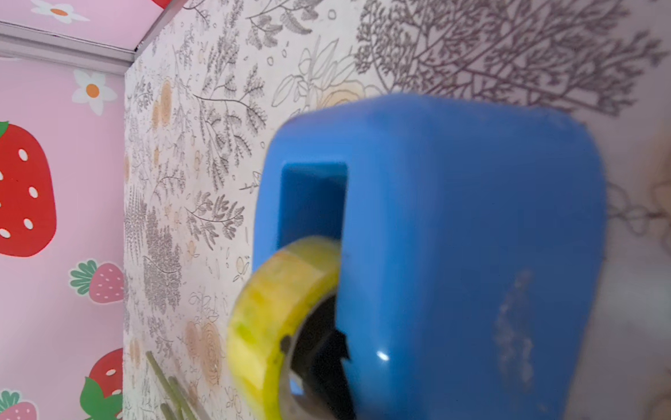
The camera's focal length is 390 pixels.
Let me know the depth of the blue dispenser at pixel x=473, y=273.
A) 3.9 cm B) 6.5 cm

B

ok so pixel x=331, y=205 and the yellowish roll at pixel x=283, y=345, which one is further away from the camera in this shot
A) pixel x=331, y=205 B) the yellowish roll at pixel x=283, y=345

A

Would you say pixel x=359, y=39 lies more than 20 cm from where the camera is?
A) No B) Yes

A

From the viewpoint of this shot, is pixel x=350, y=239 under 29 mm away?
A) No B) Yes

A

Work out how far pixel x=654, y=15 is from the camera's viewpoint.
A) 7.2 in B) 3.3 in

B

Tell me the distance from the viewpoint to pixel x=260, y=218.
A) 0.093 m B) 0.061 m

A

